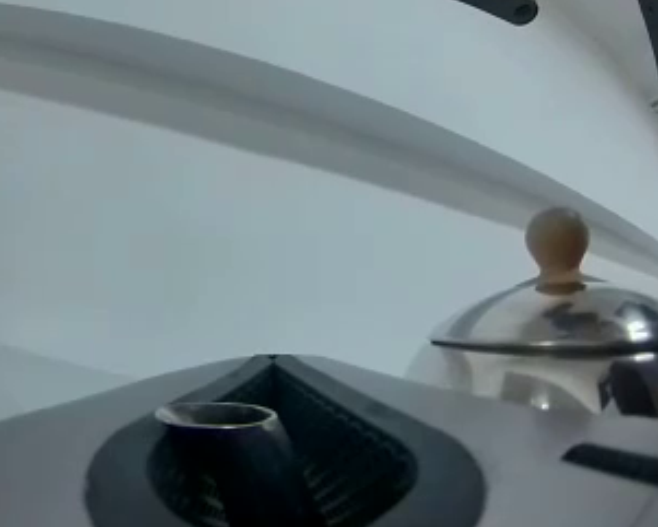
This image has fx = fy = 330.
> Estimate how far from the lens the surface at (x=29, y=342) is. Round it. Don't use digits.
Fifty-two centimetres
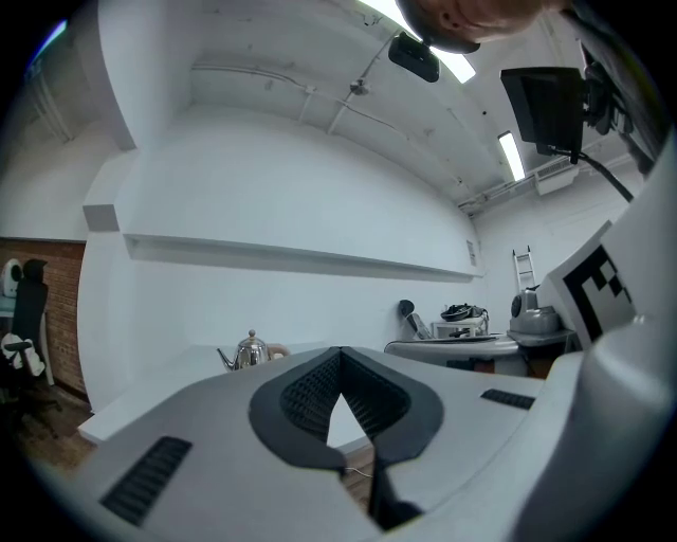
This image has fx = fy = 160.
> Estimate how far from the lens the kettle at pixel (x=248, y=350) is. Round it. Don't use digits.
Forty-four centimetres
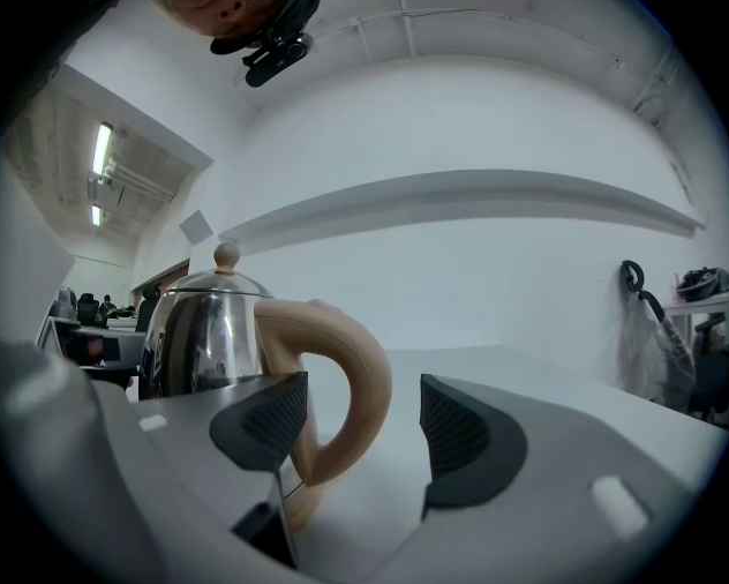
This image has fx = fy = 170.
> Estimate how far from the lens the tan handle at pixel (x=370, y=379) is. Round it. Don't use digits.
Ten centimetres
